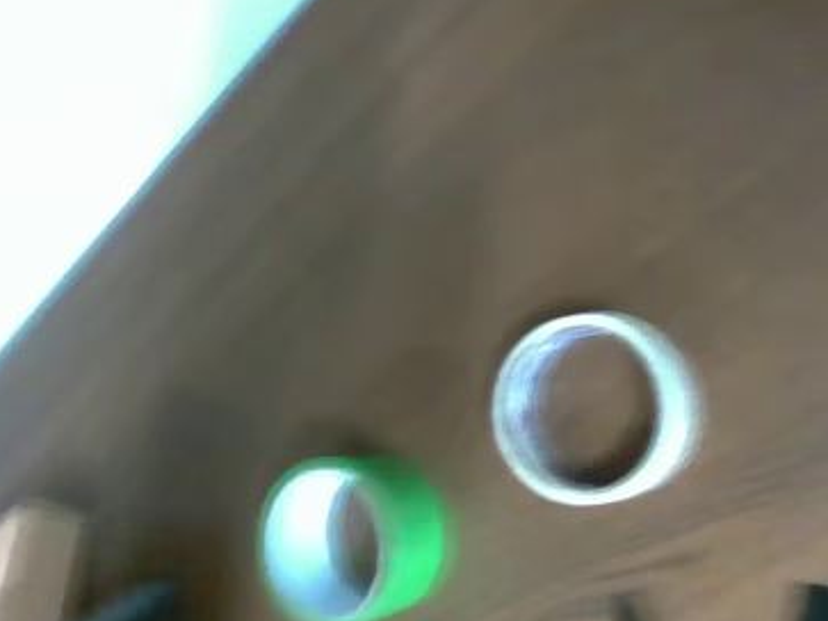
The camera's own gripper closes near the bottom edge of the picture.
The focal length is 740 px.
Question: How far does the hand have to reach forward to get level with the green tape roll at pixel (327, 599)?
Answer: Roughly 24.2 cm.

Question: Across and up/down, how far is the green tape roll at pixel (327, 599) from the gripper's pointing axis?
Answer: Left by 9.5 cm, down by 22.6 cm.

